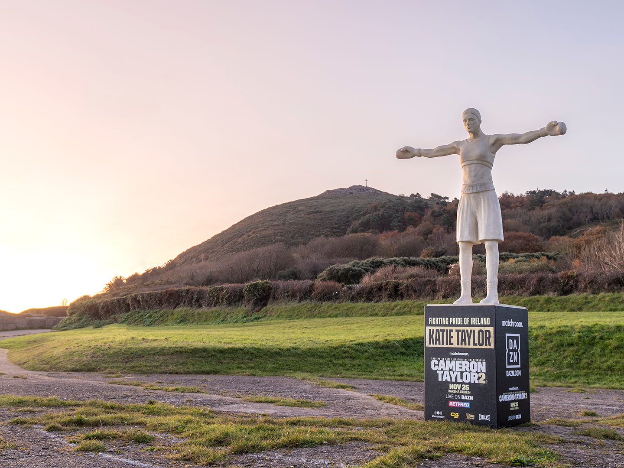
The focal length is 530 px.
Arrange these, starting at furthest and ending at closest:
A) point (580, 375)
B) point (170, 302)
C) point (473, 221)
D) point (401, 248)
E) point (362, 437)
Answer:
point (401, 248), point (170, 302), point (580, 375), point (473, 221), point (362, 437)

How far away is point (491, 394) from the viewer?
8.00 m

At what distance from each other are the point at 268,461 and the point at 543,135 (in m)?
6.64

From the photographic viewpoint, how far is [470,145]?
31.1 ft

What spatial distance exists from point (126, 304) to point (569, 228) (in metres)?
57.1

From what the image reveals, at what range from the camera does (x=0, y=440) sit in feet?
22.9

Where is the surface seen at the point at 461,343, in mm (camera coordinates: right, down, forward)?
(2402, 1760, 8472)

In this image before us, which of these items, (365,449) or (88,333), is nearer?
(365,449)

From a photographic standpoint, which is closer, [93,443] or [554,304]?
[93,443]

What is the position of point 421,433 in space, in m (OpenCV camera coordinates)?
(1.54, 2.81, 7.41)

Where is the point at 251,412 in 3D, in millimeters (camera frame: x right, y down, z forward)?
(-1095, 3232, 9650)

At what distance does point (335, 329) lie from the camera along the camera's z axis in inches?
1107

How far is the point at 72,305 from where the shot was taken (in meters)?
56.0

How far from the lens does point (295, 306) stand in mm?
38403

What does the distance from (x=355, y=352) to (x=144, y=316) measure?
3058 centimetres

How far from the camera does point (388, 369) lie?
61.8 feet

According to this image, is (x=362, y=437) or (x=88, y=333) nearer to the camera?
(x=362, y=437)

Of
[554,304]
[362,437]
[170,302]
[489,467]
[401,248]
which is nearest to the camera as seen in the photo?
[489,467]

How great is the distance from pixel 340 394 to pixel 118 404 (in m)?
5.27

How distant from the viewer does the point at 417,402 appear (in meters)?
11.5

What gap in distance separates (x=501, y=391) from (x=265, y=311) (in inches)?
1264

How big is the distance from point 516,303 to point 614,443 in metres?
23.7

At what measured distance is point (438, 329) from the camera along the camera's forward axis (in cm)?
879
